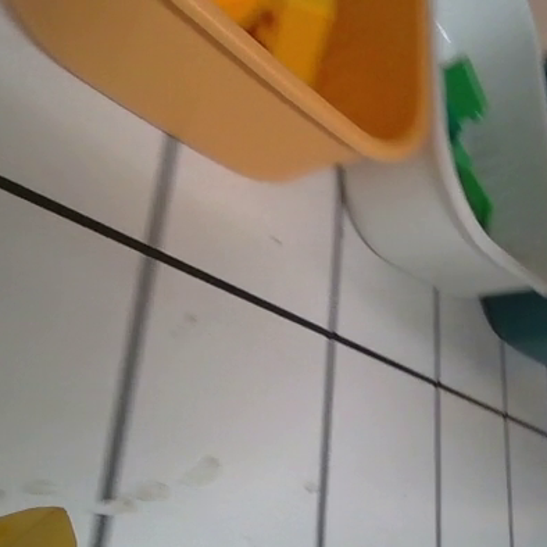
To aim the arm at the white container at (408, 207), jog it 4.6 centimeters right and 1.2 centimeters up.
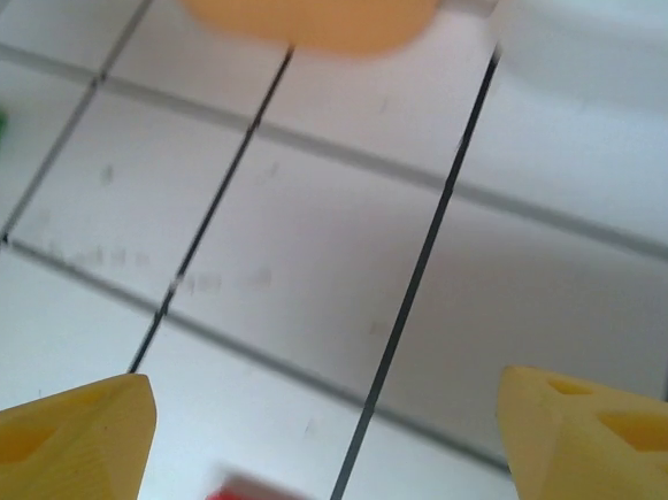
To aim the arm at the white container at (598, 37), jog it 9.7 centimeters right and 6.2 centimeters up.
